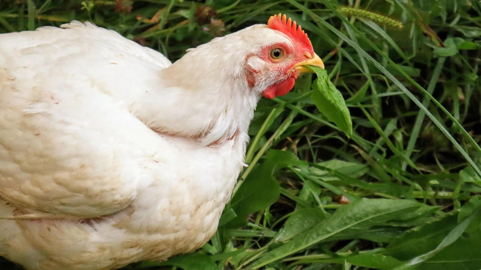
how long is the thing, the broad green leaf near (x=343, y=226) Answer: The real-world length of the broad green leaf near (x=343, y=226) comes to approximately 16.5cm.
